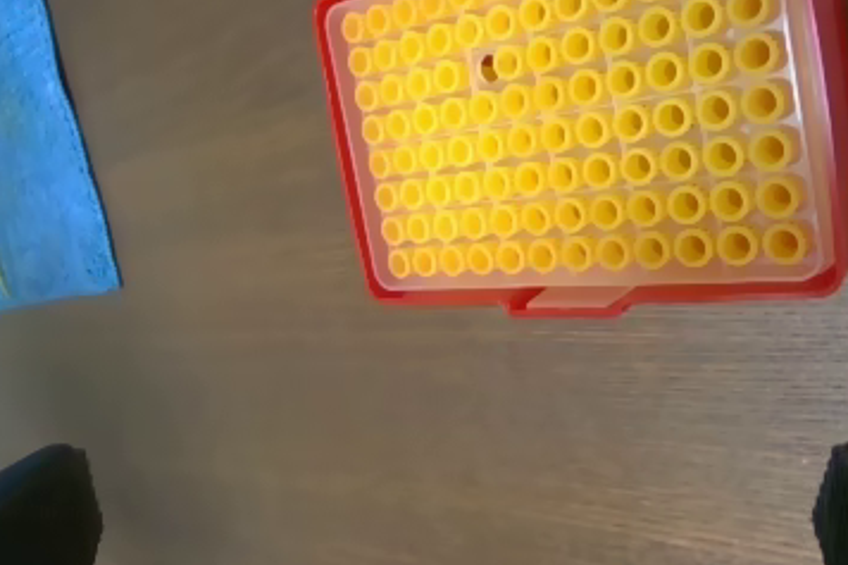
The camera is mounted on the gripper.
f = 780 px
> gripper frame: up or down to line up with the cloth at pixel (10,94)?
down
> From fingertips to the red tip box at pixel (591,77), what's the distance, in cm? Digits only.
9.2
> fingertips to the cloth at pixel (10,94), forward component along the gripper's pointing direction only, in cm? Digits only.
34.7
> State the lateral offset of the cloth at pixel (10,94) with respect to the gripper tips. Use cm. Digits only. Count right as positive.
-26.3
